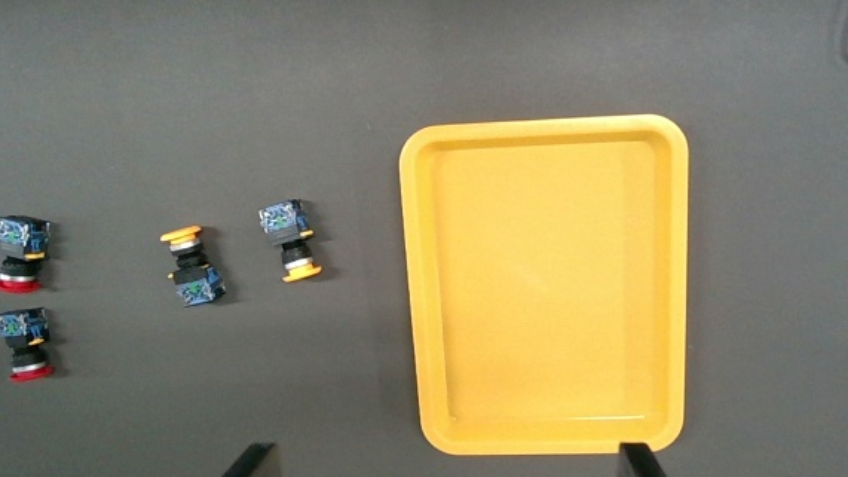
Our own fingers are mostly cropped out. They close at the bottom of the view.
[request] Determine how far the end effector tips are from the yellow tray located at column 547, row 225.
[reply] The yellow tray located at column 547, row 225 is 421 mm away.
